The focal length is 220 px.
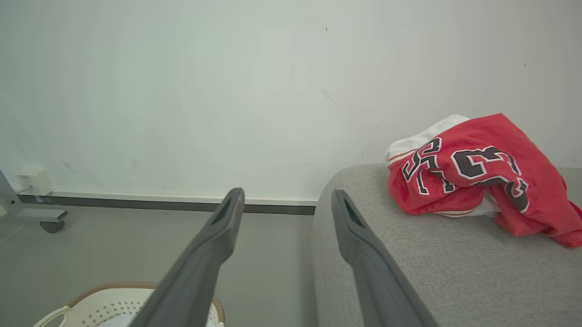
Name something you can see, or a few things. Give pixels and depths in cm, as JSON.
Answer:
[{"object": "jersey", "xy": [482, 177], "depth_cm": 24.3}, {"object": "seat", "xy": [432, 264], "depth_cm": 24.3}]

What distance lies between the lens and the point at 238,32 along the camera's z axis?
0.548 metres

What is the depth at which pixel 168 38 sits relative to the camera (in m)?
0.551

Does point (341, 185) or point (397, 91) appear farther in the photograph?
point (397, 91)

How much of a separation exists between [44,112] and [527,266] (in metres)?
1.104

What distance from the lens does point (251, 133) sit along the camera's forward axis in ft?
2.204

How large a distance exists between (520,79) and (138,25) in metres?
1.026

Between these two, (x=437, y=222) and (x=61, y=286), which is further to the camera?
(x=61, y=286)

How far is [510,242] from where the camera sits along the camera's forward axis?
0.822 feet

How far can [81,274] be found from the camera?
0.562m

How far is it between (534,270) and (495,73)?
0.598 metres

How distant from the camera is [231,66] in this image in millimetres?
584

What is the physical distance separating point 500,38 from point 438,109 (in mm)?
224

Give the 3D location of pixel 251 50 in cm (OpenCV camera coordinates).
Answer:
(-9.8, -28.6, 56.7)

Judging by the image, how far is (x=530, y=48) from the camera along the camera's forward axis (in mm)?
551

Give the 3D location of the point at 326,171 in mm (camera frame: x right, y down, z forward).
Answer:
(120, 30, 739)

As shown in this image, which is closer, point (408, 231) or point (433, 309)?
point (433, 309)

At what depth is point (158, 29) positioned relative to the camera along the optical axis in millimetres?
542
